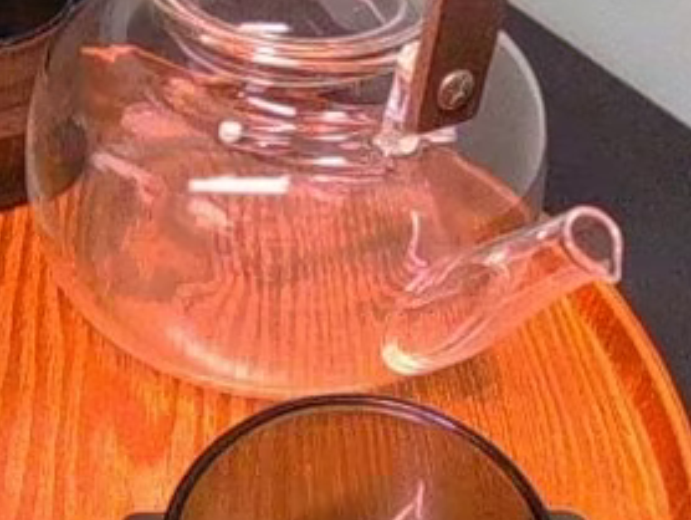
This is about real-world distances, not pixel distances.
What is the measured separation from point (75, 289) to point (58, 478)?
4.9 cm

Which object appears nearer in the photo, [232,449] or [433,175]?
[232,449]

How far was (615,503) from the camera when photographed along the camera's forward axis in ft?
0.80

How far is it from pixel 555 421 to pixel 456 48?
0.11 metres

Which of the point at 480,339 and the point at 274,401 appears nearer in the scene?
the point at 480,339

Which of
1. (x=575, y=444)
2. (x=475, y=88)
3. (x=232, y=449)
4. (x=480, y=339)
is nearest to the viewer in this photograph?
(x=232, y=449)

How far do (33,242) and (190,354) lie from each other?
0.09 meters

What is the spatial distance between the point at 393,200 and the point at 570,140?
0.603 feet

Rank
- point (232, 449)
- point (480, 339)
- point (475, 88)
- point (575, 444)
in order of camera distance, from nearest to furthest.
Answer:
point (232, 449) → point (475, 88) → point (480, 339) → point (575, 444)

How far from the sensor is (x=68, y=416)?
0.25 metres

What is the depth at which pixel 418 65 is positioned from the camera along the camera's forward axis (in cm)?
20.0

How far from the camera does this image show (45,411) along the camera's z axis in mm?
247

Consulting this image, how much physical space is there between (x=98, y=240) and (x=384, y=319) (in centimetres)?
7.3

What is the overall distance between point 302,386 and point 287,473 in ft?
0.19

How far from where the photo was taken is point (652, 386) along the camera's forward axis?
26.0 cm

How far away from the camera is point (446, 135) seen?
0.722 ft

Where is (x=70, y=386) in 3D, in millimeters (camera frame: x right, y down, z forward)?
(-72, 33, 255)

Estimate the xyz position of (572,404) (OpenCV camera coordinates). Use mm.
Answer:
(62, 39, 269)

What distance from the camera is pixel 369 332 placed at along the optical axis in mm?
231

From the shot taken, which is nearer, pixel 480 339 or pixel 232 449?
pixel 232 449

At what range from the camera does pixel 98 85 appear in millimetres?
240

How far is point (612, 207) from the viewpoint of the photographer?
1.157 ft

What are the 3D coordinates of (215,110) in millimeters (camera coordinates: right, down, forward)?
(-30, -34, 224)
